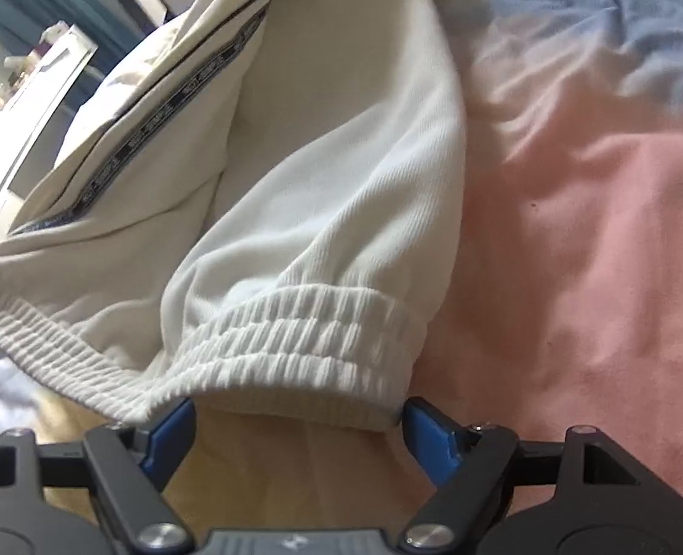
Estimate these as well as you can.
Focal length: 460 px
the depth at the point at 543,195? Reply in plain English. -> From where the picture was taken, the point at 543,195 is about 195 mm away.
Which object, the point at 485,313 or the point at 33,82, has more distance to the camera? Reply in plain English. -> As for the point at 485,313 and the point at 33,82, the farther away is the point at 33,82.
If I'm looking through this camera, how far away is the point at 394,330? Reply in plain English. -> Relative to the camera, the point at 394,330 sits at a depth of 139 mm.
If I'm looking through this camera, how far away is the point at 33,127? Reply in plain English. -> By my estimate, the point at 33,127 is 1278 mm from the camera.
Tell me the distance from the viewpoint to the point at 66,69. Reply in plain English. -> The point at 66,69 lies at roughly 1437 mm from the camera.
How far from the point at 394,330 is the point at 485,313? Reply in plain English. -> A string stretched from the point at 485,313 to the point at 394,330 would measure 58 mm.
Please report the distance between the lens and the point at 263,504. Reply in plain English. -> The depth at the point at 263,504 is 178 mm.
